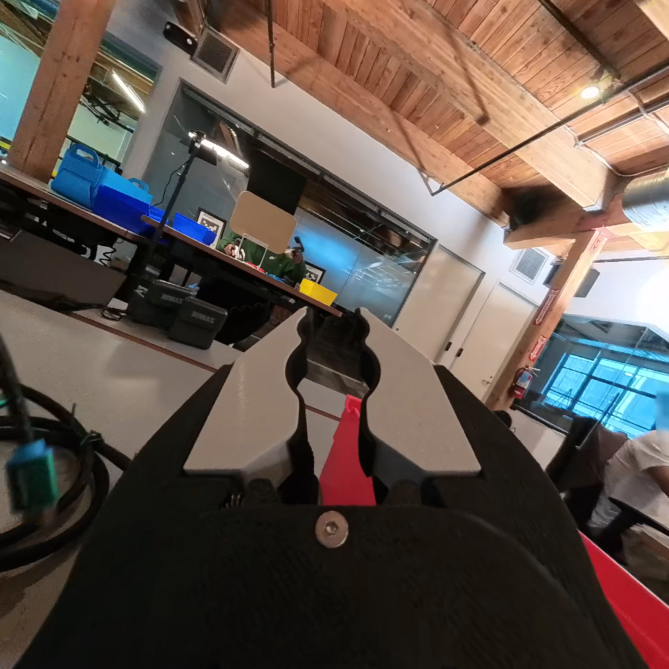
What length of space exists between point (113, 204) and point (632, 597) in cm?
216.6

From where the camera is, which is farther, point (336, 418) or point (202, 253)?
point (202, 253)

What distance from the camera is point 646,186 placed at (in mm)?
2102

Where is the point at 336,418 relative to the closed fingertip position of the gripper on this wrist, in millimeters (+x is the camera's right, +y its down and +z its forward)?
(3, 170, 373)

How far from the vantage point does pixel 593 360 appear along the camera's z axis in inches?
173.57

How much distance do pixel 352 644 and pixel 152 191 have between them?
4.416 m

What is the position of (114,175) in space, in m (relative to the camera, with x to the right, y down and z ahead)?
(-1.353, -0.979, 1.728)

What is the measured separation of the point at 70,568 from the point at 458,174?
4.764 metres

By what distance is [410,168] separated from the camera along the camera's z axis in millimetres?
3842

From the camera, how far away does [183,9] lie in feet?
9.261

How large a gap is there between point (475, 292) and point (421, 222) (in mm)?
1378

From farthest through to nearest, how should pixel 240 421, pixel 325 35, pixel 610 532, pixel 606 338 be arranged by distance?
1. pixel 606 338
2. pixel 325 35
3. pixel 610 532
4. pixel 240 421

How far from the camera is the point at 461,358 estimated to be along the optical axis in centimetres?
459.1

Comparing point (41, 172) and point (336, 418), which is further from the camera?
point (41, 172)

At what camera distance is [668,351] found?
371.7cm

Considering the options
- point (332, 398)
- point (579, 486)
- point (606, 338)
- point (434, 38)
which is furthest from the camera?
point (606, 338)

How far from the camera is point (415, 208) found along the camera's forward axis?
396.6 centimetres

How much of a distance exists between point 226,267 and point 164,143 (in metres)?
2.888

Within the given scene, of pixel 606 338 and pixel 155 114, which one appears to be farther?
pixel 606 338

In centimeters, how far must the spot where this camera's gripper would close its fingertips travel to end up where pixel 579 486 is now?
194.9

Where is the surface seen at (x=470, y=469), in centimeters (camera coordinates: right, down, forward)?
(3.1, 3.1, 6.4)

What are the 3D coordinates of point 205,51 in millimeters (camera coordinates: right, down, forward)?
(-1448, -3172, 3148)

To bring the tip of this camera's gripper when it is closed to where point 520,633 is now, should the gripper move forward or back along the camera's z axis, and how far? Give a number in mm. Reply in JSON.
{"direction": "back", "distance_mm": 114}

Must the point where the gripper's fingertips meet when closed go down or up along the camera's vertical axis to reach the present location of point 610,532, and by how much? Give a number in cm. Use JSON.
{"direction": "down", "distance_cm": 92.9}

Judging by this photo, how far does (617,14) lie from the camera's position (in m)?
1.862

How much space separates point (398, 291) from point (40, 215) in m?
3.715

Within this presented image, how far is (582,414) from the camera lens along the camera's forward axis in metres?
4.228
